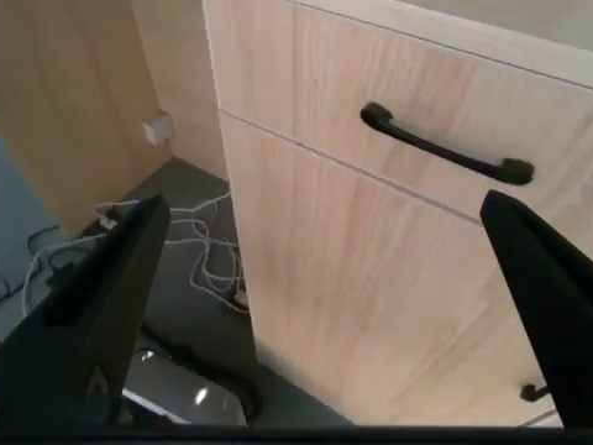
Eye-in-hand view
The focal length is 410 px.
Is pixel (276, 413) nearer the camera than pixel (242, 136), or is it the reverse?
pixel (242, 136)
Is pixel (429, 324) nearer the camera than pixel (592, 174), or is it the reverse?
pixel (592, 174)
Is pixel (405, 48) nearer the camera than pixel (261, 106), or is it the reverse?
pixel (405, 48)
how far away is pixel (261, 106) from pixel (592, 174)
23.8 cm
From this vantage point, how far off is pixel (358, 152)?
32.3 cm
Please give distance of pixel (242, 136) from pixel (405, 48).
18.7 cm
